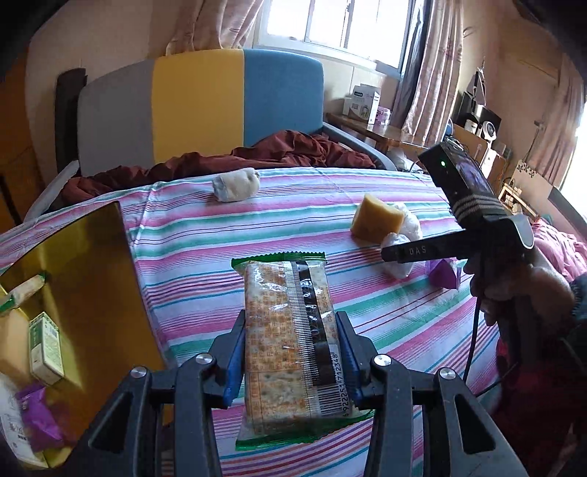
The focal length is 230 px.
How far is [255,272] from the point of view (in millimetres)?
119

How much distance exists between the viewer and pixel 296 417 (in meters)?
0.069

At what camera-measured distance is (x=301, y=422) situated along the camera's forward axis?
0.225ft

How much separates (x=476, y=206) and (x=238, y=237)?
0.847 feet

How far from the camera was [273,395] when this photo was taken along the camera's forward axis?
0.076m

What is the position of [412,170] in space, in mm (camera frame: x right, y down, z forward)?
(630, -453, 1003)

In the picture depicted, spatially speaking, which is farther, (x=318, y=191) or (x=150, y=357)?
(x=318, y=191)

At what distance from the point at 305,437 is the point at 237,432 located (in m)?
0.094

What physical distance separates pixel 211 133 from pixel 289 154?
0.410 metres

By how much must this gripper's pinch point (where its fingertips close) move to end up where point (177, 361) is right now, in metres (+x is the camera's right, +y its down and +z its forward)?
(-0.097, 0.054, 0.026)

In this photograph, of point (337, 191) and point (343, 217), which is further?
point (337, 191)

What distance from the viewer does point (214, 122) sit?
739mm

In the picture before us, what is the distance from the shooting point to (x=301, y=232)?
305 millimetres

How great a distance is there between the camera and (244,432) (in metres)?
0.066

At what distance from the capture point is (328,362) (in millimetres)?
87

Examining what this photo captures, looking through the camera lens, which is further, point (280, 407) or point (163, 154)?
point (163, 154)

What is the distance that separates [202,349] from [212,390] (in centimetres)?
12.1

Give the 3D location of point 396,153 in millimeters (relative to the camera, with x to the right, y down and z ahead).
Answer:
(547, -540, 1007)

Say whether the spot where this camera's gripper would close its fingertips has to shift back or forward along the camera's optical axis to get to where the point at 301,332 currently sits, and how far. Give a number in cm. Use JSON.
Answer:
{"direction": "back", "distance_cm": 3.4}

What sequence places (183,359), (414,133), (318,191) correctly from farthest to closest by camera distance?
1. (414,133)
2. (318,191)
3. (183,359)

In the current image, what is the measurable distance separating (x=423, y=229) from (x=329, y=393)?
0.384 metres

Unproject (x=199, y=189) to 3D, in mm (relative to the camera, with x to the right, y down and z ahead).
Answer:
(-159, -115, 351)

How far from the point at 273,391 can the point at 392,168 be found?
76.9cm

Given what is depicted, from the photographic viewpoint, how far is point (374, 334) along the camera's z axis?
0.202m

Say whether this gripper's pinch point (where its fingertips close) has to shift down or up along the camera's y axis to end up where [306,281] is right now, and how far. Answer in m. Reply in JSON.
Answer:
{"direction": "up", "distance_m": 0.021}

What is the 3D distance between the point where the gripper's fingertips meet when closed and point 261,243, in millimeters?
161

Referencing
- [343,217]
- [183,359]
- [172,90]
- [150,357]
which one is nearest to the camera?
[150,357]
